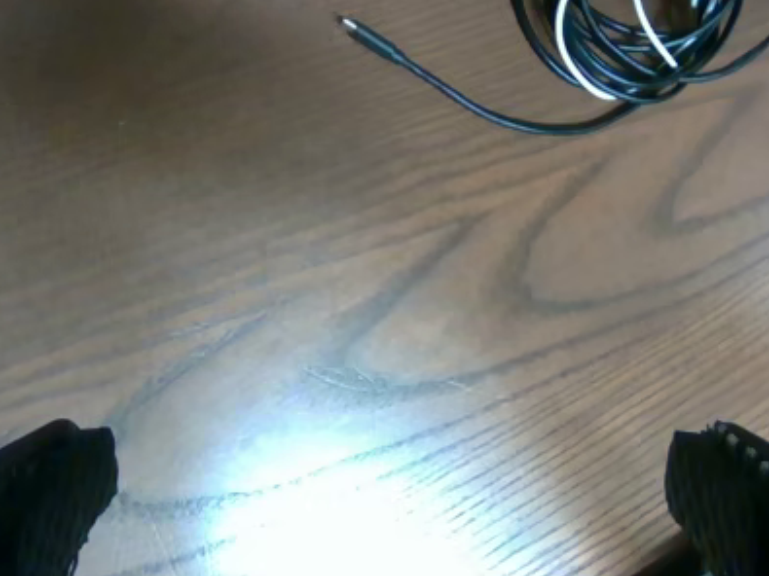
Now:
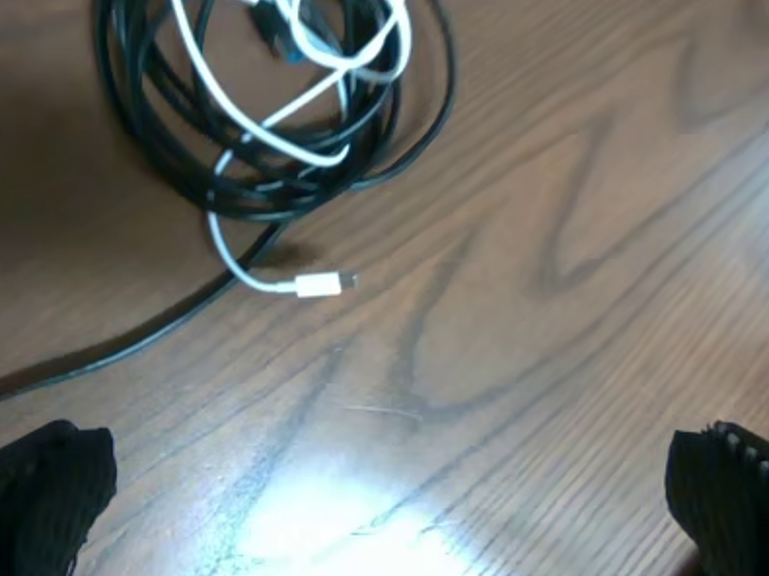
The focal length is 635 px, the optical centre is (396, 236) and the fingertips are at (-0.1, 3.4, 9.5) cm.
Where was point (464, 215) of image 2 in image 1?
[604, 140]
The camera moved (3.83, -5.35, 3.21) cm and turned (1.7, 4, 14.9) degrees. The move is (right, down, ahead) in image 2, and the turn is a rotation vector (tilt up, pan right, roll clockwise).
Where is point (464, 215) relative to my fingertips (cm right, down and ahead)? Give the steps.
Match in image 1: (604, 140)
Lens distortion: small
Without the rotation = (604, 140) rotated by (-1.7, -4, -14.9) degrees = (527, 117)
Disparity in y = 117 − 215 = -98 px
Pixels from centre = 117 − 236 = -119 px
Depth = (focal length × move down − pixels from centre × move ahead) ÷ disparity = (635 × (-5.35) − (-119) × 3.21) ÷ (-98) = (-3397.25 − (-381.99)) ÷ (-98) = -3015.26 ÷ (-98) = 30.8 cm
Right of the camera = (x − centre x) × depth ÷ focal length = (464 − 396) × 30.8 ÷ 635 = 3.3 cm
Down from the camera = (y − centre y) × depth ÷ focal length = (215 − 236) × 30.8 ÷ 635 = -1.0 cm
Offset = (right, down, depth) − fingertips = (3.3, -1.0, 30.8) − (-0.1, 3.4, 9.5) = (3.4, -4.4, 21.3) cm
Is that point where the fingertips would close? no
